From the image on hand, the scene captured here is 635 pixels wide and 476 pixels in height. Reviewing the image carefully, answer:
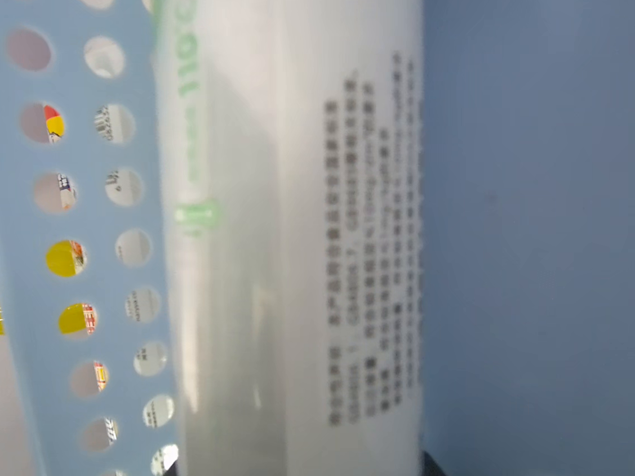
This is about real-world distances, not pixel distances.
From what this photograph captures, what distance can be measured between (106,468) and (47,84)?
0.094m

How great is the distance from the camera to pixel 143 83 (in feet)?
0.318

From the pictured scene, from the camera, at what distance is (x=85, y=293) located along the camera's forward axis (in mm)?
94

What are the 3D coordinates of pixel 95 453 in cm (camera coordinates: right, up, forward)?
(-6.1, -5.5, 9.8)

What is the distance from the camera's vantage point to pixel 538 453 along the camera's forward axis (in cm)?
8.2

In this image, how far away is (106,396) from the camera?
9.8 centimetres

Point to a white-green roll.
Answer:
(288, 221)

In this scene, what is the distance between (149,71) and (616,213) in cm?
10.4

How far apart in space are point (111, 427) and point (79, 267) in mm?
43

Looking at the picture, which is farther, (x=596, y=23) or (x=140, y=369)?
(x=140, y=369)

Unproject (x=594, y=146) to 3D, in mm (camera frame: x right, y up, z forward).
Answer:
(47, 14, 68)

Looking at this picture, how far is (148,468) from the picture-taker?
0.105m

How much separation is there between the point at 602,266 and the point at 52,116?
0.119 meters

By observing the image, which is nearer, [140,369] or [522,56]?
[522,56]

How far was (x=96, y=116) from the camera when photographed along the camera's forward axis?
9.4 centimetres

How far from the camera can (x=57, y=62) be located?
0.088 metres

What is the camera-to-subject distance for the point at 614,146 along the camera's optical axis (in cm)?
6.6
